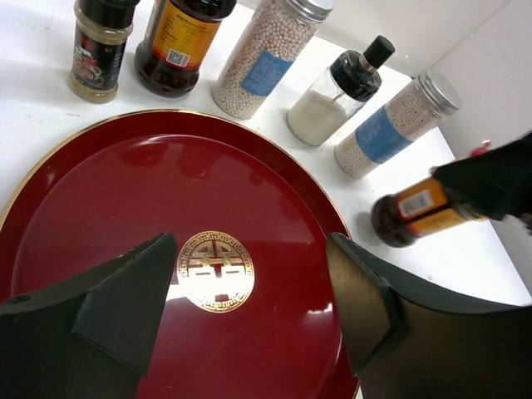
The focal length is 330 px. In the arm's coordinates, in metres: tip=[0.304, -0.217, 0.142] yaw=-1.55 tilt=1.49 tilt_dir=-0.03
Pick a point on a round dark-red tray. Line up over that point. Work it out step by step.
Round dark-red tray: at (141, 174)
Going straight down, the gripper lands at: (165, 308)
Error right in the picture ≈ -0.041 m
Error up in the picture ≈ 0.108 m
Picture right, in the arm's axes = (cos(yaw), sin(yaw)) = (cos(-1.55), sin(-1.55)) = (0.021, -1.000)
Picture up, in the arm's axes = (-sin(yaw), cos(yaw)) = (1.000, 0.021)
Move = error right · picture right + error up · picture up = -0.041 · (0.021, -1.000) + 0.108 · (1.000, 0.021) = (0.107, 0.043) m
New position = tip + move = (0.304, -0.217) + (0.107, 0.043) = (0.411, -0.174) m
Distance to move = √(0.107² + 0.043²) = 0.115 m
Lined up to begin with (within 0.02 m)? 0.115 ≥ 0.02, so no
